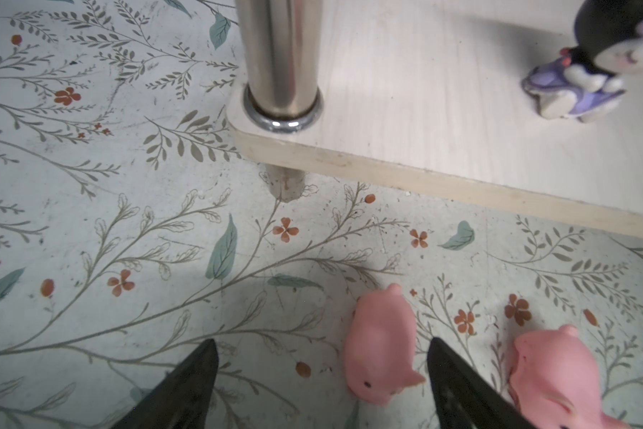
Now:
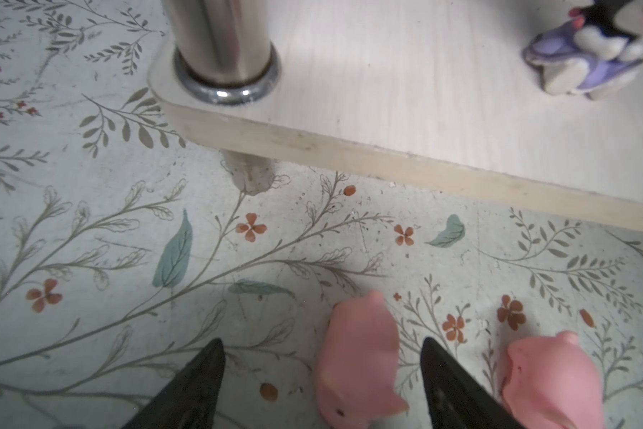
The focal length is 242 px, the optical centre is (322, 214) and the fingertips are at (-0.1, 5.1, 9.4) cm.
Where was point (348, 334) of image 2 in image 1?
[372, 320]
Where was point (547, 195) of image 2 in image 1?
[542, 204]
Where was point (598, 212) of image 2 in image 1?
[589, 218]
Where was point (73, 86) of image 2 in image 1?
[137, 110]
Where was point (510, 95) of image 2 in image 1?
[511, 119]
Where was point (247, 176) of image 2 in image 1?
[283, 185]
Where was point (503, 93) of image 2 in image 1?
[505, 117]
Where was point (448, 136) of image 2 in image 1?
[457, 155]
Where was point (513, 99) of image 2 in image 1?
[513, 122]
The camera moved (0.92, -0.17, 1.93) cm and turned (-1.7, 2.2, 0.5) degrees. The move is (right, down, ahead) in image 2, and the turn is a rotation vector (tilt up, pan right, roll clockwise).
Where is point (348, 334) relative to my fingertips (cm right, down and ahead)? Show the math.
In image 1: (372, 320)
Lens distortion: small
Without the rotation = (372, 320) rotated by (1.7, -2.2, -0.5) degrees = (363, 310)
Disparity in y = 310 - 334 = -24 px
Pixels from centre = 310 - 214 = 96 px
Depth = (focal length * move down - pixels from centre * move ahead) / disparity = (242 * (-0.17) - 96 * 1.93) / (-24) = (-41.14 - 185.28) / (-24) = -226.42 / (-24) = 9.4 cm
Right of the camera: about 1.0 cm
Down from the camera: about 4.4 cm
Offset = (right, down, depth) - fingertips = (1.0, 4.4, 9.4) - (-0.1, 5.1, 9.4) = (1.1, -0.7, 0.0) cm
Would closing now pinch that exact spot? yes
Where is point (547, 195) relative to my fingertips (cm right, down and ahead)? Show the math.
In image 1: (542, 204)
Lens distortion: small
Without the rotation = (542, 204) rotated by (1.7, -2.2, -0.5) degrees = (526, 195)
Disparity in x = 526 - 547 = -21 px
Pixels from centre = 526 - 322 = 204 px
Depth = (focal length * move right - pixels from centre * move ahead) / disparity = (242 * 0.92 - 204 * 1.93) / (-21) = (222.64 - 393.72) / (-21) = -171.08 / (-21) = 8.1 cm
Right of the camera = (x - centre x) * depth / focal length = (547 - 322) * 8.1 / 242 = 7.5 cm
Down from the camera = (y - centre y) * depth / focal length = (195 - 214) * 8.1 / 242 = -0.6 cm
Offset = (right, down, depth) - fingertips = (7.5, -0.6, 8.1) - (-0.1, 5.1, 9.4) = (7.6, -5.7, -1.3) cm
Would closing now pinch that exact spot? no
